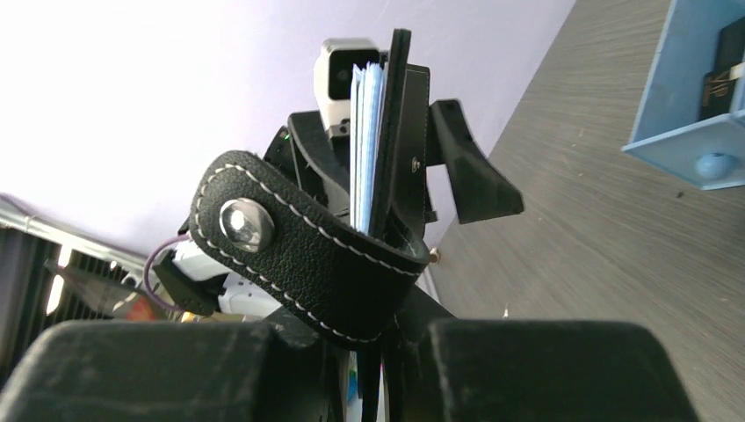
1. Which side edge of the image is the metal snap stud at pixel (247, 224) close to, left or right?
left
2. After a vertical flip (top swapped with bottom), which half of the image would the metal snap stud be in, right or left?
left
